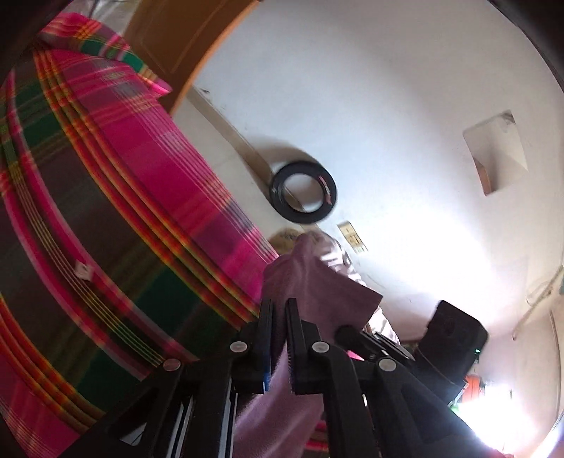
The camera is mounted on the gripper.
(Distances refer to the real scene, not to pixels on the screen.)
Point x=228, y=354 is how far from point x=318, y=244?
About 57.9 cm, straight-line.
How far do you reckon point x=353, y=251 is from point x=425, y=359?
Close to 136.0 cm.
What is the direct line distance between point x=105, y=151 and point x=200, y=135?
About 116.5 cm, straight-line.
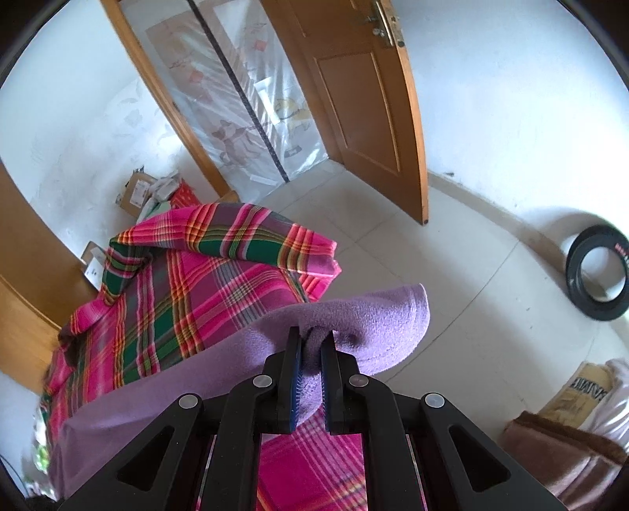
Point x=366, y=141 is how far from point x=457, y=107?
About 50.7 cm, straight-line.
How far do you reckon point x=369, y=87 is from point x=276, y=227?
Close to 88.0 cm.
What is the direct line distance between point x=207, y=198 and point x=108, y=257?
About 104.5 cm, straight-line.
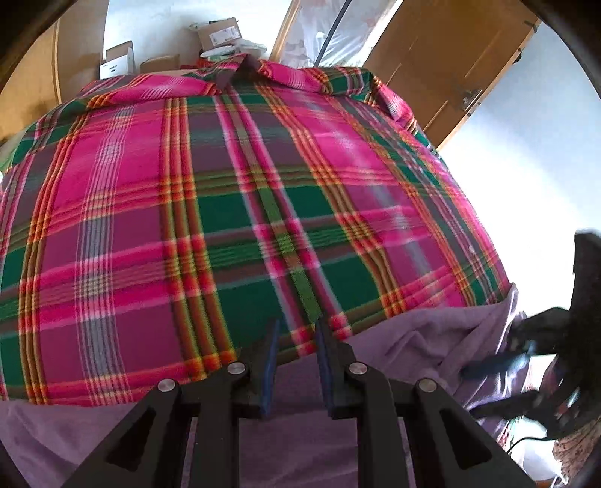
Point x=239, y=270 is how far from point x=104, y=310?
About 9.6 cm, straight-line.
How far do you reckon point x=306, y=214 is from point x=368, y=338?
Close to 10.9 cm.
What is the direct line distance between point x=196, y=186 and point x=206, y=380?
About 14.9 cm, straight-line.
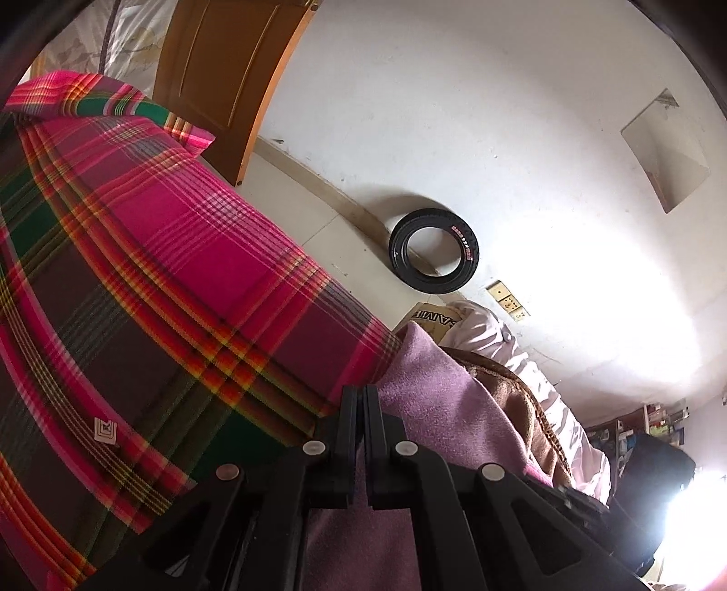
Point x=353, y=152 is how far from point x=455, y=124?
About 45.3 cm, straight-line.
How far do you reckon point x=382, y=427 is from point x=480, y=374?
Close to 46.4 cm.
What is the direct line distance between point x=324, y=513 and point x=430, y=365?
About 10.4 cm, straight-line.
